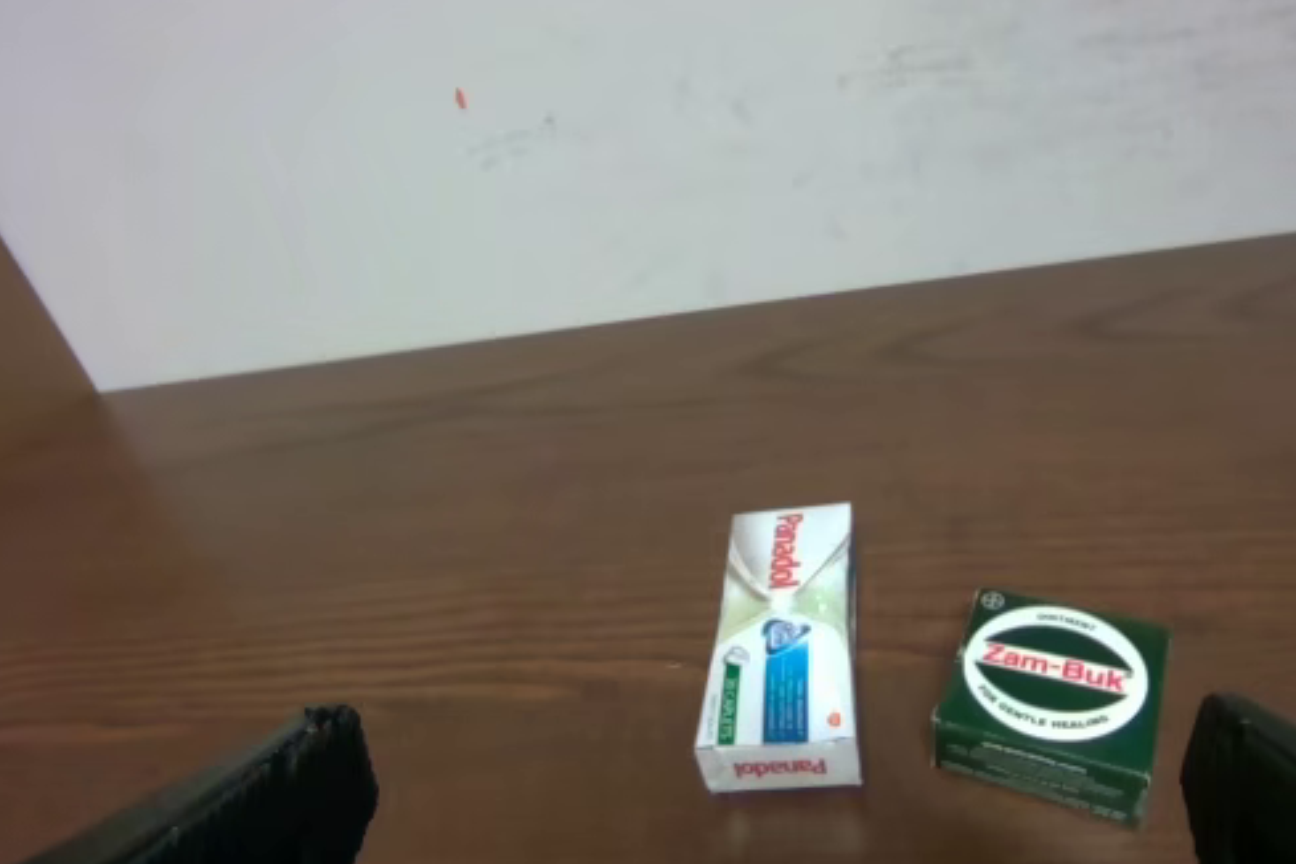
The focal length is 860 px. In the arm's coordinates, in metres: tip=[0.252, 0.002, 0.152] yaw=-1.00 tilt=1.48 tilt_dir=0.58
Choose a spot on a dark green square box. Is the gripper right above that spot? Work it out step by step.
Dark green square box: pixel (1053, 693)
Spot straight below the gripper: below the picture
Offset right in the picture ~ 0.076 m
Offset up in the picture ~ 0.121 m
Picture right, in the arm's axes = (cos(yaw), sin(yaw)) = (cos(-1.00), sin(-1.00)) = (0.540, -0.841)
Picture up, in the arm's axes = (-sin(yaw), cos(yaw)) = (0.841, 0.540)
Move = offset right * picture right + offset up * picture up = 0.076 * (0.540, -0.841) + 0.121 * (0.841, 0.540) = (0.143, 0.001) m
Target = tip + move = (0.252, 0.002) + (0.143, 0.001) = (0.395, 0.003) m
Distance to move = sqrt(0.143**2 + 0.001**2) = 0.143 m
Lined up (within 0.02 m)? 0.143 >= 0.02, so no
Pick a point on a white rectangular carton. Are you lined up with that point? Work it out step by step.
White rectangular carton: pixel (777, 727)
Spot straight below the gripper: below the picture
Offset right in the picture ~ -0.010 m
Offset up in the picture ~ 0.118 m
Picture right, in the arm's axes = (cos(yaw), sin(yaw)) = (cos(-1.00), sin(-1.00)) = (0.540, -0.841)
Picture up, in the arm's axes = (-sin(yaw), cos(yaw)) = (0.841, 0.540)
Move = offset right * picture right + offset up * picture up = -0.010 * (0.540, -0.841) + 0.118 * (0.841, 0.540) = (0.094, 0.072) m
Target = tip + move = (0.252, 0.002) + (0.094, 0.072) = (0.346, 0.074) m
Distance to move = sqrt(0.094**2 + 0.072**2) = 0.118 m
Lined up (within 0.02 m)? 0.118 >= 0.02, so no
